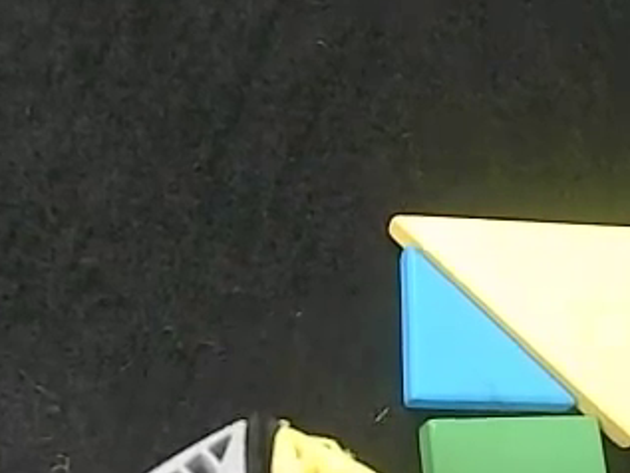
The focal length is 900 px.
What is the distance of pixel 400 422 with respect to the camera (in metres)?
0.18

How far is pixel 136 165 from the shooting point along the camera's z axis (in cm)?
20.4

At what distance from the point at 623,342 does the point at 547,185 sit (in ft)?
0.14

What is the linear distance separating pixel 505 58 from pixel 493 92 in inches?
0.44

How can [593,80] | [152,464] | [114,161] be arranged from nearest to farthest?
[152,464]
[114,161]
[593,80]

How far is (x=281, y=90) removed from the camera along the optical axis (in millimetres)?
217

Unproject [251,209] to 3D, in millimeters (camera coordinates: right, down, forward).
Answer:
(-14, -6, 202)

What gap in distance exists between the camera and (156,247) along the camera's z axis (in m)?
0.20

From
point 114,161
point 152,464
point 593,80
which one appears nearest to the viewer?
point 152,464

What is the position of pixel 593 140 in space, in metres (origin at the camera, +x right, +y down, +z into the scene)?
(0.067, -0.023, 0.221)

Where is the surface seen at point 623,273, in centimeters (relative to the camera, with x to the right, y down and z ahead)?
(6.7, 0.8, 19.6)

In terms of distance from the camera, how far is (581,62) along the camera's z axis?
231 millimetres

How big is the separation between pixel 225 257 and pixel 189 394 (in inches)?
1.25

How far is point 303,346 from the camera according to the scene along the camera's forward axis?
190mm

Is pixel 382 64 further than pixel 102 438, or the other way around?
pixel 382 64

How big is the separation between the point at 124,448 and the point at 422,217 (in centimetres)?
8.0

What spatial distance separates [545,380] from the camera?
184 millimetres

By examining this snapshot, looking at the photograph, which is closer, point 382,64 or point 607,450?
point 607,450

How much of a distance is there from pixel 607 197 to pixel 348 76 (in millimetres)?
68

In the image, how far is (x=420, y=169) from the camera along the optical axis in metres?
0.21

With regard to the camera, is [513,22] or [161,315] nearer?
[161,315]

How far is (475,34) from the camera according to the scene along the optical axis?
232mm

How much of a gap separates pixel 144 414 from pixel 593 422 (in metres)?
0.09
